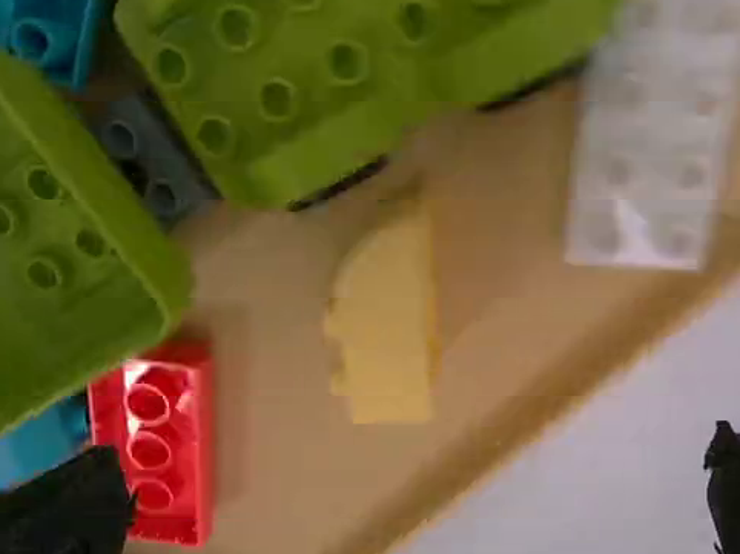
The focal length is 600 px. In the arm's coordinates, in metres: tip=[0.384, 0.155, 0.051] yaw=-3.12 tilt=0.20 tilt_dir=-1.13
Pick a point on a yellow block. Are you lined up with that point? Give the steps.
Yellow block: at (389, 316)
Going straight down, the gripper lands at: (433, 351)
Offset right in the image ~ -0.010 m
Offset up in the image ~ 0.009 m
Image right, in the arm's axes = (cos(yaw), sin(yaw)) = (cos(-3.12), sin(-3.12)) = (-1.000, -0.022)
Image up, in the arm's axes = (-sin(yaw), cos(yaw)) = (0.022, -1.000)
Move = offset right * image right + offset up * image up = -0.010 * (-1.000, -0.022) + 0.009 * (0.022, -1.000) = (0.010, -0.009) m
Target = tip + move = (0.384, 0.155) + (0.010, -0.009) = (0.394, 0.146) m
Length of the move = sqrt(0.010**2 + (-0.009)**2) = 0.013 m
Lined up (within 0.02 m)? 0.013 < 0.02, so yes
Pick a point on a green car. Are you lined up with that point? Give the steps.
Green car: at (355, 19)
Going straight down, the gripper lands at: (433, 351)
Offset right in the image ~ -0.016 m
Offset up in the image ~ 0.072 m
Image right, in the arm's axes = (cos(yaw), sin(yaw)) = (cos(-3.12), sin(-3.12)) = (-1.000, -0.022)
Image up, in the arm's axes = (-sin(yaw), cos(yaw)) = (0.022, -1.000)
Move = offset right * image right + offset up * image up = -0.016 * (-1.000, -0.022) + 0.072 * (0.022, -1.000) = (0.018, -0.072) m
Target = tip + move = (0.384, 0.155) + (0.018, -0.072) = (0.402, 0.083) m
Length of the move = sqrt(0.018**2 + (-0.072)**2) = 0.074 m
Lined up (within 0.02 m)? 0.074 >= 0.02, so no
